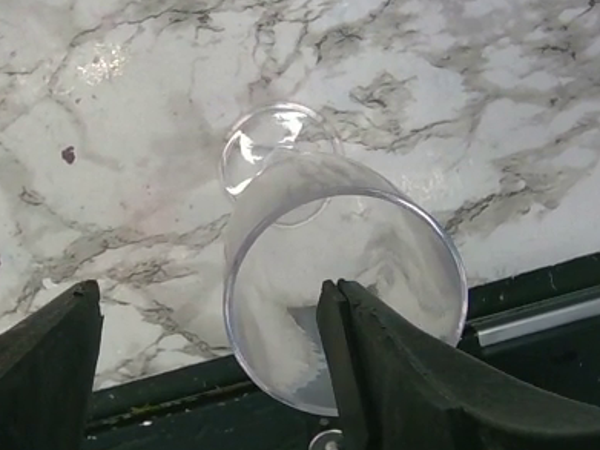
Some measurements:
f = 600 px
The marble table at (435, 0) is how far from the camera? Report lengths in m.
about 0.326 metres
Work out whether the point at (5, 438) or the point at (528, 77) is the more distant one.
the point at (528, 77)
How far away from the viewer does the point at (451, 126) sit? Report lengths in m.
about 0.342 metres
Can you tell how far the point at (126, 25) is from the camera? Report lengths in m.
about 0.312 metres
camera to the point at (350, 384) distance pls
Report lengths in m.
about 0.133 metres
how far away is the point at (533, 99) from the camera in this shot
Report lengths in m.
about 0.343 metres
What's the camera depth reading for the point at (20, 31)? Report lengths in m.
about 0.306 metres
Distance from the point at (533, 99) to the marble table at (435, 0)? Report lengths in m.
about 0.077 metres
